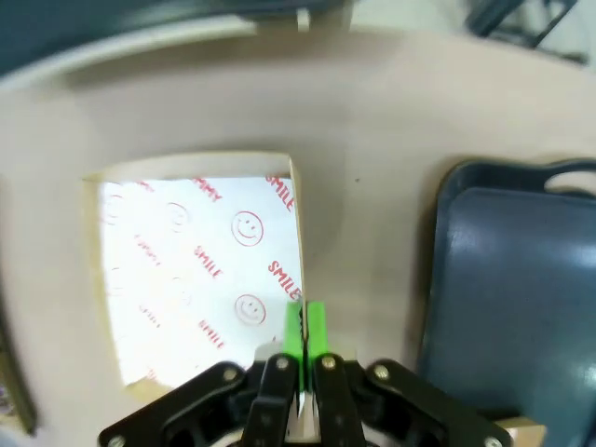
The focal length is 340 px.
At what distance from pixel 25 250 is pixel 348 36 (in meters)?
0.39

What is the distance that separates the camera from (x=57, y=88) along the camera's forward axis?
10.23 inches

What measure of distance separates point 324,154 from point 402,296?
0.12 metres

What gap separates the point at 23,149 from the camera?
0.28 metres

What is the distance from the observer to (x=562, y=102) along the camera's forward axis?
0.687ft

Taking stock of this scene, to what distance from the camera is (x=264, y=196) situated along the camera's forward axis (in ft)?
0.75

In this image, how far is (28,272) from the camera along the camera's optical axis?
0.30 metres

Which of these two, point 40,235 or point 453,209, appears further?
point 40,235

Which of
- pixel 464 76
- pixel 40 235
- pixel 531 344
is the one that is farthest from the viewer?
pixel 40 235

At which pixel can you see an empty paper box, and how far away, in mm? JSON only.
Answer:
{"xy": [200, 270], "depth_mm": 249}

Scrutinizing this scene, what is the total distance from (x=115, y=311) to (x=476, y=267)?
0.32 m

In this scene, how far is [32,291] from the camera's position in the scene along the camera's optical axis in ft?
0.99

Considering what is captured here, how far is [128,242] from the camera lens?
25.7 cm

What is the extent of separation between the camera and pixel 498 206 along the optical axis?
0.748 ft

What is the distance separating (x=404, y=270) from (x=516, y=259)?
0.10 meters

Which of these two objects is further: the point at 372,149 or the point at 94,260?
the point at 94,260

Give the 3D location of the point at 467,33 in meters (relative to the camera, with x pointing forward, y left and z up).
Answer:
(0.213, -0.135, 0.157)

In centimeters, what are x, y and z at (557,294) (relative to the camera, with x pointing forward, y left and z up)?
(23.1, -22.7, -5.5)
